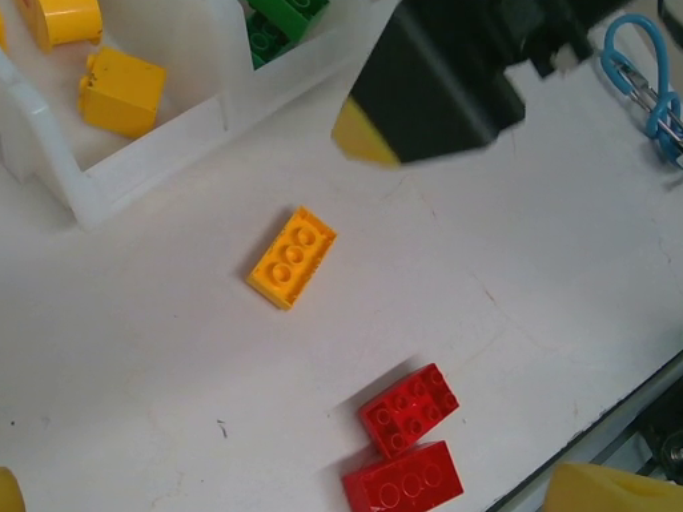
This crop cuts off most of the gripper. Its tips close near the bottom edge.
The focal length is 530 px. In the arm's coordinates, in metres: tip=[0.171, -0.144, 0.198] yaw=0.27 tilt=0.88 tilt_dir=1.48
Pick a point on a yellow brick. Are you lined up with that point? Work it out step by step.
Yellow brick: pixel (282, 273)
Going straight down, the gripper lands at: (134, 495)
Offset right in the picture ~ 0.077 m
Offset up in the picture ~ 0.125 m
Picture right, in the arm's axes = (cos(yaw), sin(yaw)) = (cos(0.27), sin(0.27)) = (0.964, 0.267)
Picture up, in the arm's axes = (-sin(yaw), cos(yaw)) = (-0.267, 0.964)
Move = offset right * picture right + offset up * picture up = 0.077 * (0.964, 0.267) + 0.125 * (-0.267, 0.964) = (0.041, 0.141) m
New position = tip + move = (0.171, -0.144) + (0.041, 0.141) = (0.212, -0.003) m
Length of the move = sqrt(0.041**2 + 0.141**2) = 0.147 m
Lined up (within 0.02 m)? 0.147 >= 0.02, so no
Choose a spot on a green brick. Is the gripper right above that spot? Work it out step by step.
Green brick: pixel (292, 5)
Going straight down, the gripper lands at: (134, 495)
Offset right in the picture ~ 0.069 m
Offset up in the picture ~ 0.294 m
Picture right, in the arm's axes = (cos(yaw), sin(yaw)) = (cos(0.27), sin(0.27)) = (0.964, 0.267)
Picture up, in the arm's axes = (-sin(yaw), cos(yaw)) = (-0.267, 0.964)
Move = offset right * picture right + offset up * picture up = 0.069 * (0.964, 0.267) + 0.294 * (-0.267, 0.964) = (-0.012, 0.302) m
New position = tip + move = (0.171, -0.144) + (-0.012, 0.302) = (0.159, 0.158) m
Length of the move = sqrt((-0.012)**2 + 0.302**2) = 0.302 m
Lined up (within 0.02 m)? 0.302 >= 0.02, so no
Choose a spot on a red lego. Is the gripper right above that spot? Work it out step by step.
Red lego: pixel (396, 491)
Going straight down, the gripper lands at: (134, 495)
Offset right in the picture ~ 0.138 m
Offset up in the picture ~ 0.000 m
Picture right, in the arm's axes = (cos(yaw), sin(yaw)) = (cos(0.27), sin(0.27)) = (0.964, 0.267)
Picture up, in the arm's axes = (-sin(yaw), cos(yaw)) = (-0.267, 0.964)
Move = offset right * picture right + offset up * picture up = 0.138 * (0.964, 0.267) + 0.000 * (-0.267, 0.964) = (0.133, 0.037) m
New position = tip + move = (0.171, -0.144) + (0.133, 0.037) = (0.304, -0.107) m
Length of the move = sqrt(0.133**2 + 0.037**2) = 0.138 m
Lined up (within 0.02 m)? 0.138 >= 0.02, so no
